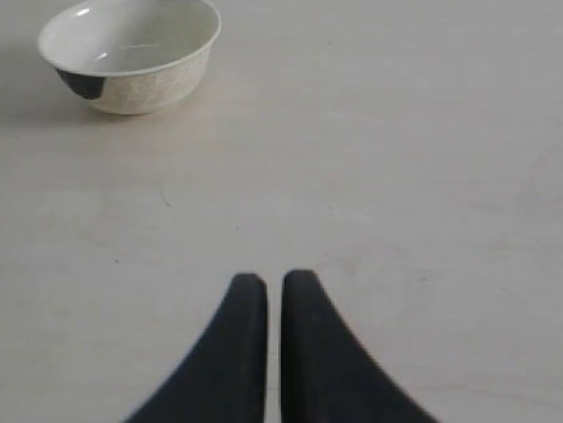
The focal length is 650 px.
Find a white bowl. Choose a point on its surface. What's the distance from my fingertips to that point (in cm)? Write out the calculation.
Where the fingertips would meet: at (273, 318), depth ~ 12.0 cm
White bowl: at (130, 53), depth ~ 50.2 cm
Forward = object depth - fingertip depth = 50.2 - 12.0 = 38.2 cm
Right of the fingertips ~ -11.3 cm
Down from the fingertips ~ -10.4 cm
Distance = sqrt(forward**2 + right**2 + down**2) = sqrt(38.2**2 + (-11.3)**2 + (-10.4)**2) = 41.2 cm
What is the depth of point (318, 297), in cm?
10.1
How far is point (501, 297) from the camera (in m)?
0.323
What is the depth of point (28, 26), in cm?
58.3
